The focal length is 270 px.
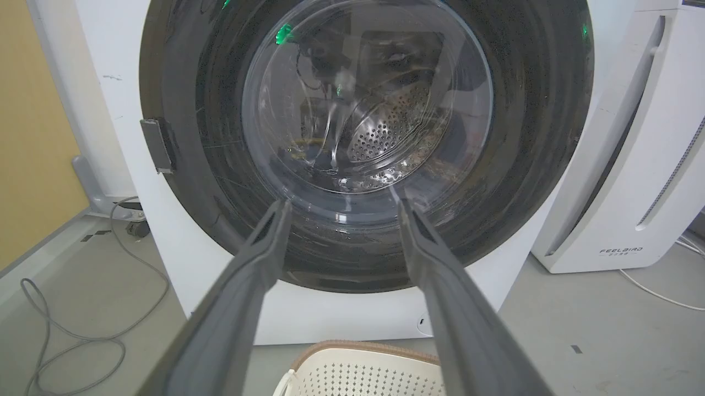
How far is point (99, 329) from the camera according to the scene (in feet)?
1.930

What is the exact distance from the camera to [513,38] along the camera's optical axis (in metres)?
0.276

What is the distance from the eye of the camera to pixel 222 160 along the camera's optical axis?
32.4 centimetres

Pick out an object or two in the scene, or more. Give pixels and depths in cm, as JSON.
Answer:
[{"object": "washing machine door", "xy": [363, 137], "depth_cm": 38.5}]

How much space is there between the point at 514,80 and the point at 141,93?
0.401 metres

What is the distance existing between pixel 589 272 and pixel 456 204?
730mm

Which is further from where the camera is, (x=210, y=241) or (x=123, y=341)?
(x=123, y=341)

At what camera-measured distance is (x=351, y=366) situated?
1.463 ft

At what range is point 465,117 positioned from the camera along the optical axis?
14.07 inches

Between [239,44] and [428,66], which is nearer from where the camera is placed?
[239,44]

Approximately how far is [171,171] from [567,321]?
88.4 centimetres

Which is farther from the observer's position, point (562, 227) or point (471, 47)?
point (562, 227)

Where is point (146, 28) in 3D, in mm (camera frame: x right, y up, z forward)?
(-190, 152, 245)

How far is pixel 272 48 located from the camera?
0.984ft

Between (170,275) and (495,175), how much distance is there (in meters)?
0.512

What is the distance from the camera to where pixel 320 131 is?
371 mm

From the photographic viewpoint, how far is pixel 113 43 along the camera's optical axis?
270 mm

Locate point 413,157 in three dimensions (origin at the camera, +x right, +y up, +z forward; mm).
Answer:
(95, 48, 403)
